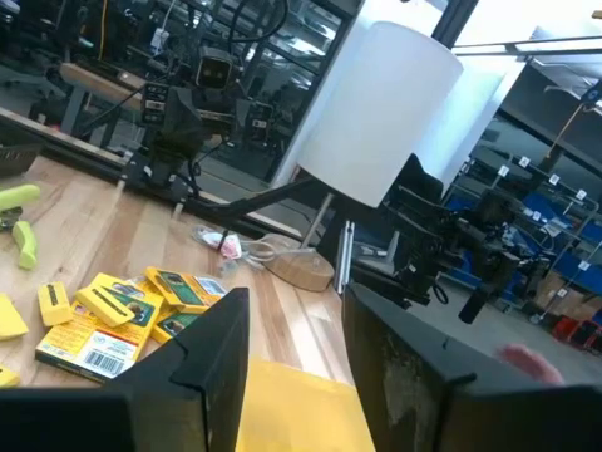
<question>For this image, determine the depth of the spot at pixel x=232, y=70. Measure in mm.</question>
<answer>567 mm.</answer>
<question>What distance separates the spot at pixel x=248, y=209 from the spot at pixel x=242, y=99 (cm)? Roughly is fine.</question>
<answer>24 cm.</answer>
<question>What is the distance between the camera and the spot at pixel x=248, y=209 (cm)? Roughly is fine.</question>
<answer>76 cm.</answer>
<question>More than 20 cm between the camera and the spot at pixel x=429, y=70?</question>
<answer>Yes.</answer>
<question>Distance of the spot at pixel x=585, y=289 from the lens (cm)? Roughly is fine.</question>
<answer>502 cm.</answer>
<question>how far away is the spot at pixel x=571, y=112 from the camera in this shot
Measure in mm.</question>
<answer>4682 mm.</answer>
